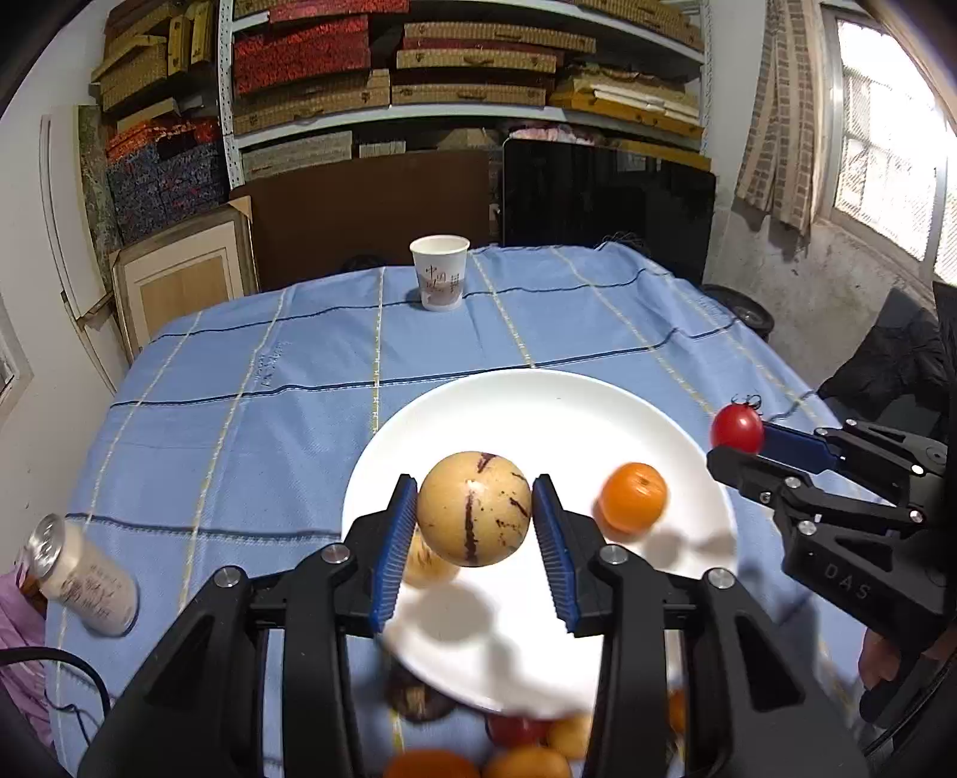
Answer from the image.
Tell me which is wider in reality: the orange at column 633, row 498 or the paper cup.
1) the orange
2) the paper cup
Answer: 2
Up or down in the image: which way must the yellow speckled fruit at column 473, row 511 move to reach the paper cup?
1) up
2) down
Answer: 1
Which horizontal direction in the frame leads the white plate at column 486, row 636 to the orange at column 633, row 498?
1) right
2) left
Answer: 1
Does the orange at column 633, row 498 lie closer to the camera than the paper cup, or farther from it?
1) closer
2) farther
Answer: 1
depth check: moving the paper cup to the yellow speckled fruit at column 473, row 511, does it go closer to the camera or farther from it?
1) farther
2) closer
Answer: 2
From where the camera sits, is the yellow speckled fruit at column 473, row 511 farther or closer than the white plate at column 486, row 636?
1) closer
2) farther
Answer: 1
